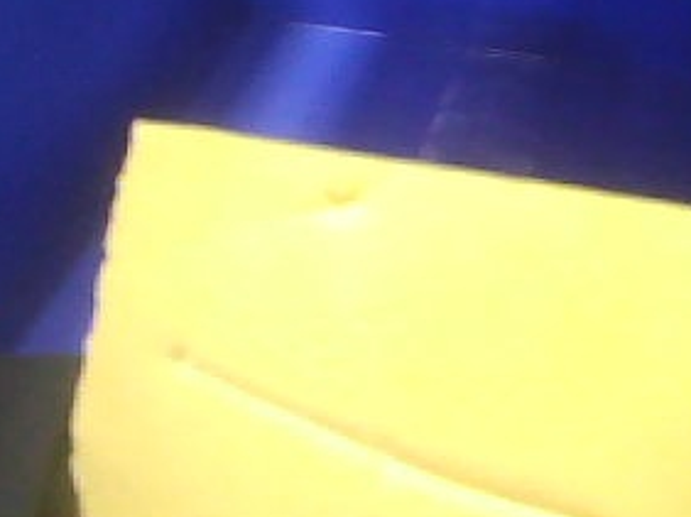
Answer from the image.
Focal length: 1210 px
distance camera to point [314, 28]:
72.4 cm
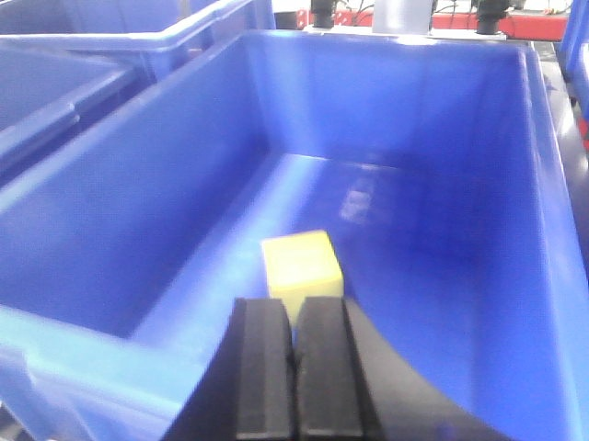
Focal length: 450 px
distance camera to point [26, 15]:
82.6 cm
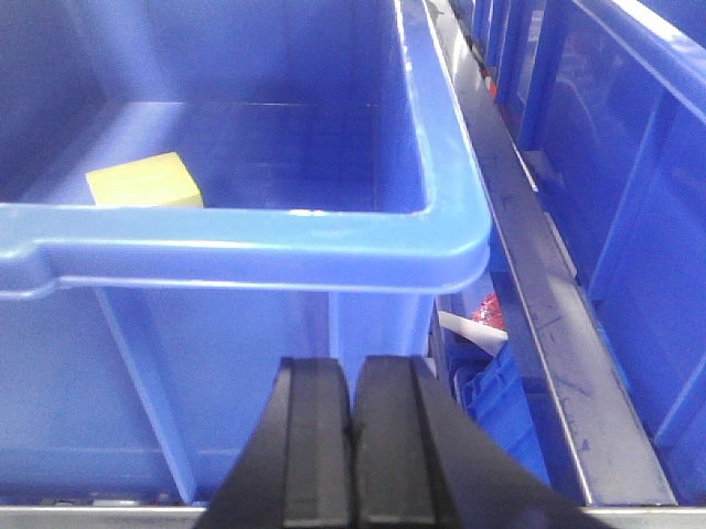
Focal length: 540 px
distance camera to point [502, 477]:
7.4 cm
